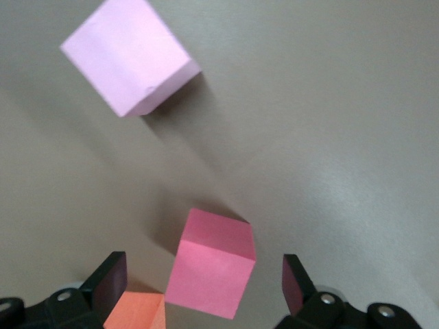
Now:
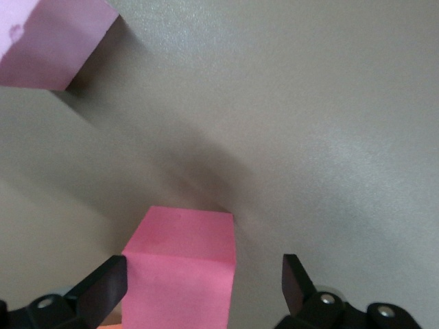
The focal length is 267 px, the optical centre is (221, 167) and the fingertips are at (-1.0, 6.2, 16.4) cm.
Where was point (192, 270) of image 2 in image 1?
[225, 260]
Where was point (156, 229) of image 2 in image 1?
[200, 228]
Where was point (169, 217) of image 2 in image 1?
[206, 219]
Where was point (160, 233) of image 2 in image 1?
[203, 230]
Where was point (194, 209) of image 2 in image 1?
[223, 216]
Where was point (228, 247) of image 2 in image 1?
[250, 247]
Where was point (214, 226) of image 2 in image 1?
[239, 231]
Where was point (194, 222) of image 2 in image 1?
[225, 226]
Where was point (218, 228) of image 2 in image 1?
[241, 234]
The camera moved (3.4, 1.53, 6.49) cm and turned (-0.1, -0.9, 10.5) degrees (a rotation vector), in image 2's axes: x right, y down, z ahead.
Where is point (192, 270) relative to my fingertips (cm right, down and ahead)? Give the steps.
Match in image 1: (225, 260)
Lens distortion: small
Corrected for the turn = (225, 260) rotated by (0.1, 0.9, -10.5) degrees = (246, 257)
Disparity in x = 246 - 192 = 54 px
Pixels from centre = 246 - 221 = 25 px
Depth = (focal length × move right - pixels from centre × move ahead) / disparity = (267 × 3.4 - 25 × 6.49) / 54 = (907.8 - 162.25) / 54 = 745.55 / 54 = 13.8 cm
Right of the camera = (x - centre x) × depth / focal length = (192 - 221) × 13.8 / 267 = -1.5 cm
Down from the camera = (y - centre y) × depth / focal length = (270 - 167) × 13.8 / 267 = 5.3 cm
From the fingertips = (right, down, depth) - fingertips = (-1.5, 5.3, 13.8) - (-1.0, 6.2, 16.4) = (-0.5, -0.9, -2.6) cm
If I closed now, would that point be between the fingertips? maybe
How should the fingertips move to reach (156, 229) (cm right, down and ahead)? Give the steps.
Match in image 1: (200, 228)
Lens distortion: small
Corrected for the turn = (200, 228) rotated by (0.1, 0.9, -10.5) degrees = (216, 230)
Disparity in x = 216 - 156 = 60 px
Pixels from centre = 216 - 221 = -5 px
Depth = (focal length × move right - pixels from centre × move ahead) / disparity = (267 × 3.4 - (-5) × 6.49) / 60 = (907.8 - (-32.45)) / 60 = 940.25 / 60 = 15.7 cm
Right of the camera = (x - centre x) × depth / focal length = (156 - 221) × 15.7 / 267 = -3.8 cm
Down from the camera = (y - centre y) × depth / focal length = (229 - 167) × 15.7 / 267 = 3.6 cm
From the fingertips = (right, down, depth) - fingertips = (-3.8, 3.6, 15.7) - (-1.0, 6.2, 16.4) = (-2.8, -2.6, -0.7) cm
If I closed now, would that point be between the fingertips? no
